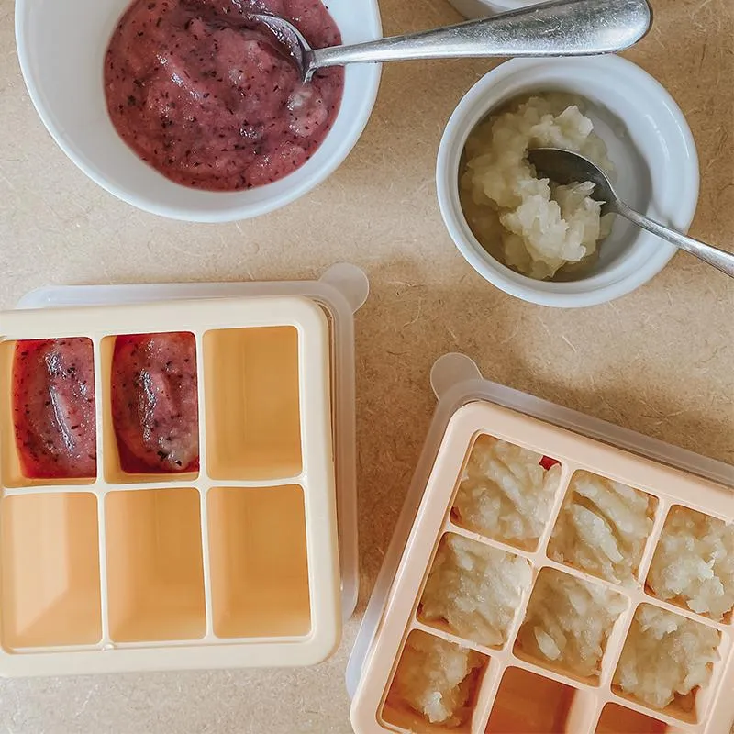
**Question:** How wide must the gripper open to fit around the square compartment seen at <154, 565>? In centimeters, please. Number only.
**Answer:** 3.3

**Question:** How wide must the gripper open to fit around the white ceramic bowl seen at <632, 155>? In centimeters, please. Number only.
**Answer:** 8.8

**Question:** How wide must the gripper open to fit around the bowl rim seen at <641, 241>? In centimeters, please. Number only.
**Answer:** 8.8

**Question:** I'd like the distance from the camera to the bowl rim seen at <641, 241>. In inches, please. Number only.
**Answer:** 16.1

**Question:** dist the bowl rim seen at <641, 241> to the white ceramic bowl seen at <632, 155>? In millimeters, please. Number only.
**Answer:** 39

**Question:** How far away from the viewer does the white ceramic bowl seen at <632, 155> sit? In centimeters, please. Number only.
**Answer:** 43.0

